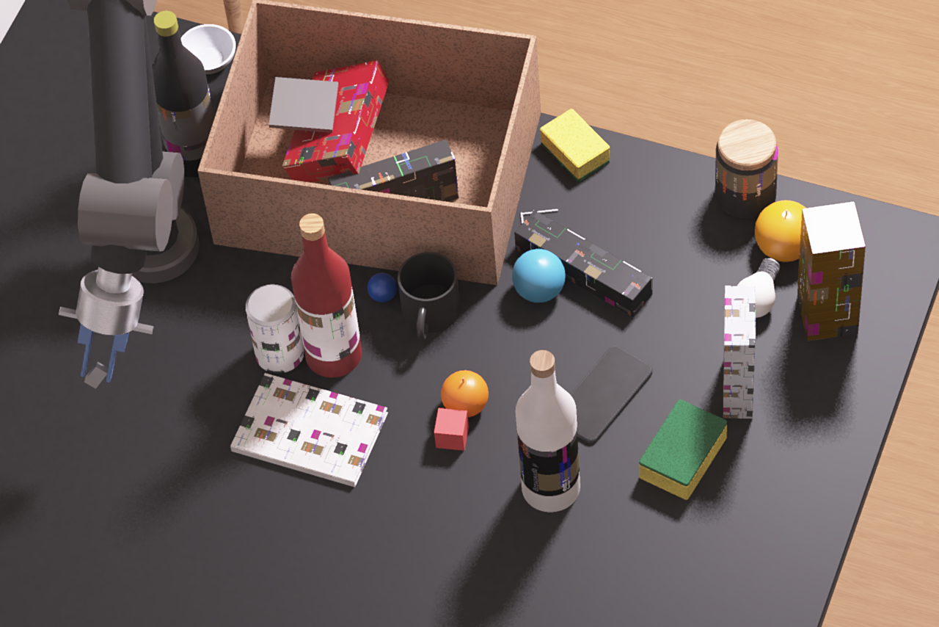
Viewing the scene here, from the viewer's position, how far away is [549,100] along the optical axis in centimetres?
538.2

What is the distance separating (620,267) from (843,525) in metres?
0.474

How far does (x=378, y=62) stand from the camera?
4297 mm

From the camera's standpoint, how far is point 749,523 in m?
3.977

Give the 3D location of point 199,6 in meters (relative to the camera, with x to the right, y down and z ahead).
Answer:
(-0.484, -0.548, 5.546)

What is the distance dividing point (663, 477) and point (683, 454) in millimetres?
40

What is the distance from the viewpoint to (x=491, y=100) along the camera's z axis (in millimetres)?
4360

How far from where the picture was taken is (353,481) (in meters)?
4.032

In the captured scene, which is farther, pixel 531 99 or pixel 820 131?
pixel 820 131

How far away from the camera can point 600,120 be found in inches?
210.70

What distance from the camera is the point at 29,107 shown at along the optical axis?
4.425 metres

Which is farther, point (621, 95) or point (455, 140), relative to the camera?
point (621, 95)

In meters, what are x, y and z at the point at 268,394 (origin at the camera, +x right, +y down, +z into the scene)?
(-0.267, 0.108, 4.114)

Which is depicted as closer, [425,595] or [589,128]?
[425,595]

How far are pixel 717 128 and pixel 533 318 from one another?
1.246 m

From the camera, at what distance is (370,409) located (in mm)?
4092

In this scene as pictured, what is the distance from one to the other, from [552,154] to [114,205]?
751 millimetres
